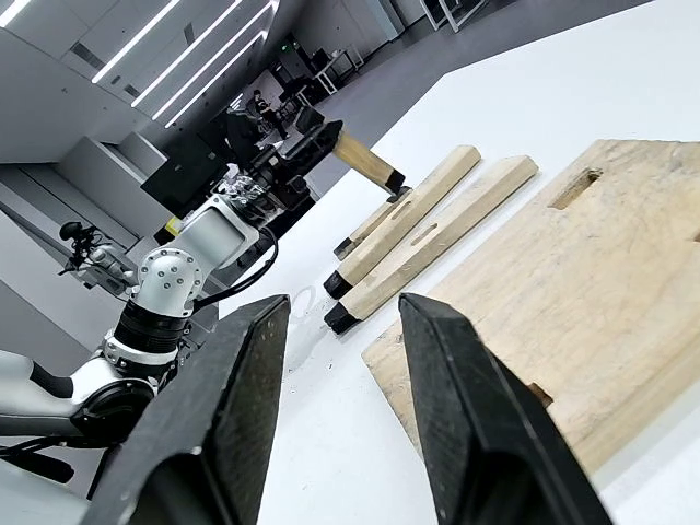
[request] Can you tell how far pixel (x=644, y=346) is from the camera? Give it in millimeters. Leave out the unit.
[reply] 138
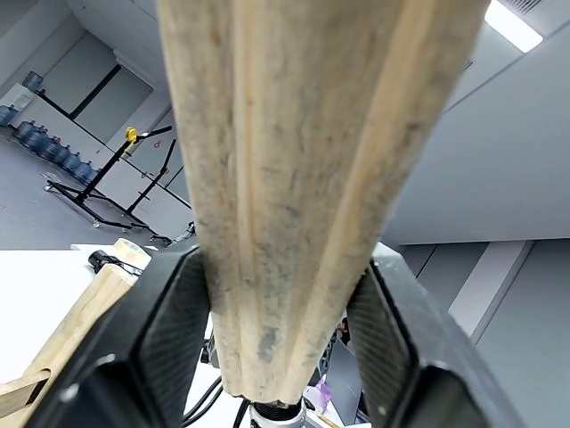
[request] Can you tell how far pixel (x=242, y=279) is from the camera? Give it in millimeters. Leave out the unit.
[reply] 73
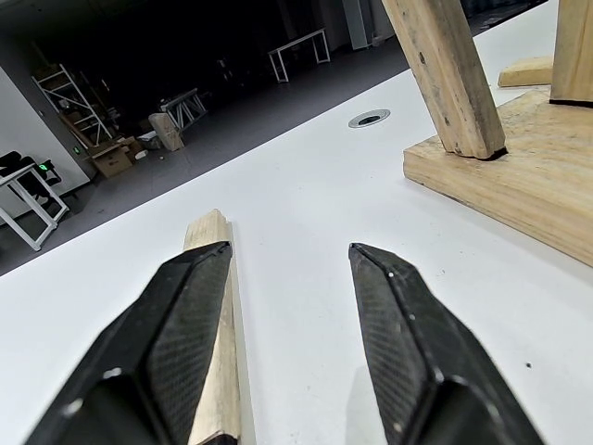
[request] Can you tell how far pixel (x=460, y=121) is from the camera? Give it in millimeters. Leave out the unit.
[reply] 179
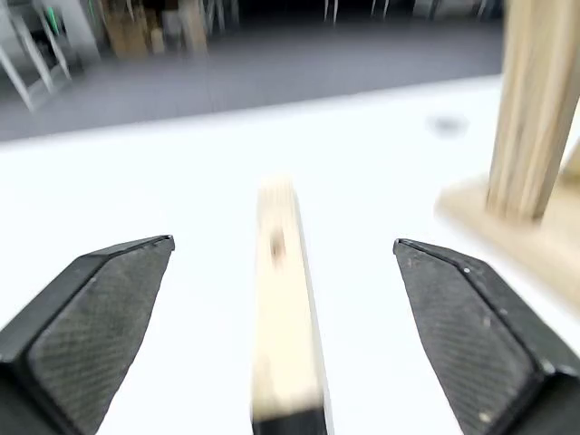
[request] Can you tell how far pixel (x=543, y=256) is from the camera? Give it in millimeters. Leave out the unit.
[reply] 201
